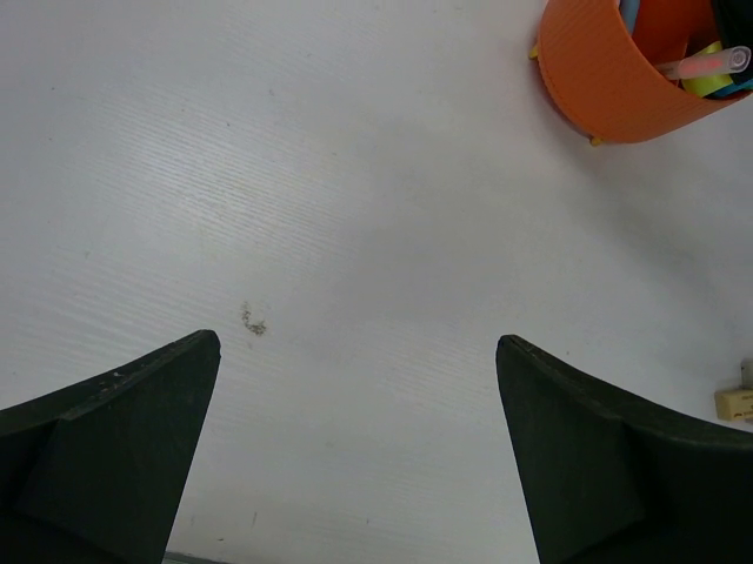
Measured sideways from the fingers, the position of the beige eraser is 310 mm right.
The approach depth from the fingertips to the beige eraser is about 88 mm.
